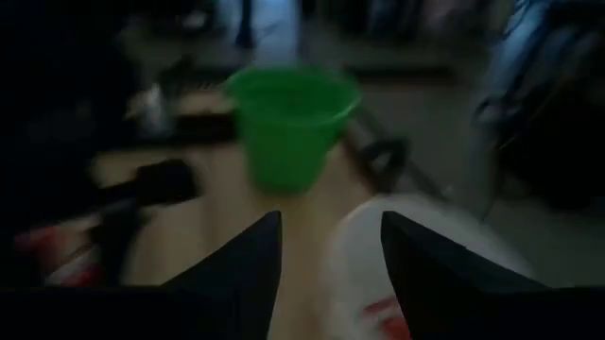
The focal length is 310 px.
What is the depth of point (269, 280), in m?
0.084
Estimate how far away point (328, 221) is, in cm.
40.2
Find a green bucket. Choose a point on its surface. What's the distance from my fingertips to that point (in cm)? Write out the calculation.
Where the fingertips would meet: at (334, 224), depth ≈ 10.9 cm
Green bucket: at (297, 103), depth ≈ 46.8 cm
Ahead = object depth - fingertip depth = 46.8 - 10.9 = 35.9 cm
Right of the fingertips ≈ -2.2 cm
Down from the fingertips ≈ -12.3 cm
Distance = sqrt(ahead^2 + right^2 + down^2) = sqrt(35.9^2 + (-2.2)^2 + (-12.3)^2) = 38.0 cm
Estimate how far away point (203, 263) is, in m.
0.067
